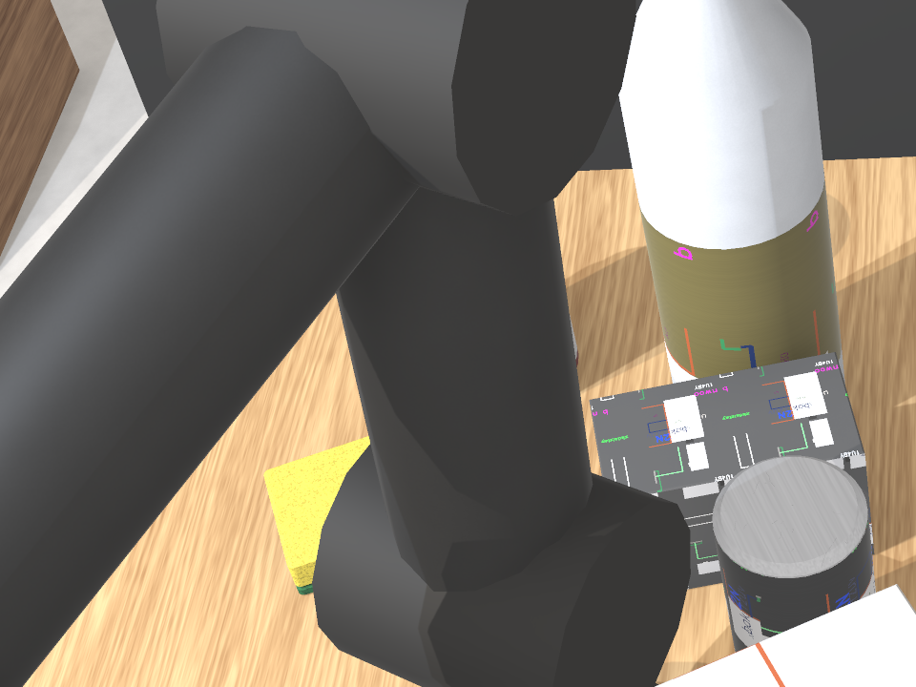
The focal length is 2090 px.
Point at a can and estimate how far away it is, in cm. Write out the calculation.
Location: (790, 545)
Edge pixels: (718, 561), (869, 534)
Span in the image = sqrt((869 - 718)^2 + (561 - 534)^2) = 153 px
Real span: about 6.5 cm
Depth = focal length * real span / span in the image = 2090 * 6.5 / 153 = 88.8 cm
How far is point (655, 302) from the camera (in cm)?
116.2
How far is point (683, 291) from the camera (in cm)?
99.3
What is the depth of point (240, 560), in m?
1.09
